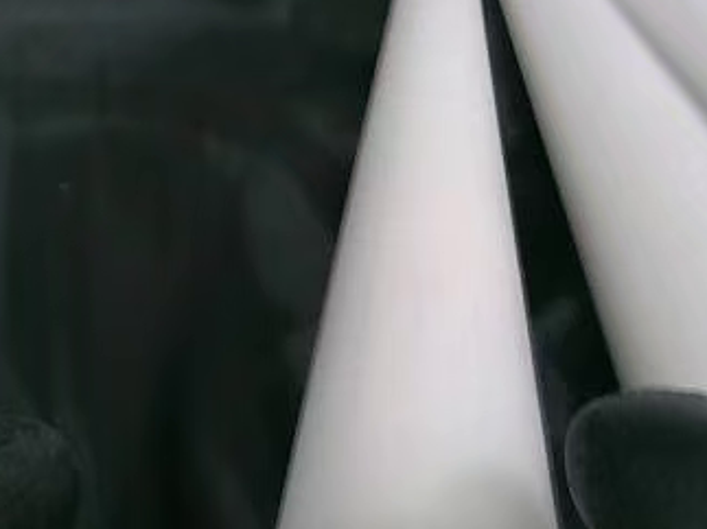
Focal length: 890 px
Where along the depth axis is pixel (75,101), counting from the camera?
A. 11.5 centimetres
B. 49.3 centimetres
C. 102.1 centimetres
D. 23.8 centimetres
D. 23.8 centimetres
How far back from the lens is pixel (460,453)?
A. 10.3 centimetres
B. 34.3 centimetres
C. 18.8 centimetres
A. 10.3 centimetres
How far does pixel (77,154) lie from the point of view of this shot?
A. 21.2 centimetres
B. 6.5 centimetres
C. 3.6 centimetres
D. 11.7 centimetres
A. 21.2 centimetres
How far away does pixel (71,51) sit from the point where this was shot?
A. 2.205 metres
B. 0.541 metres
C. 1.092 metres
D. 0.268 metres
D. 0.268 metres
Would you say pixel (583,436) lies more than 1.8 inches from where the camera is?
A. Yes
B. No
A. Yes
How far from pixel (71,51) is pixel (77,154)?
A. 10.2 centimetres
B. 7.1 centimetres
B. 7.1 centimetres
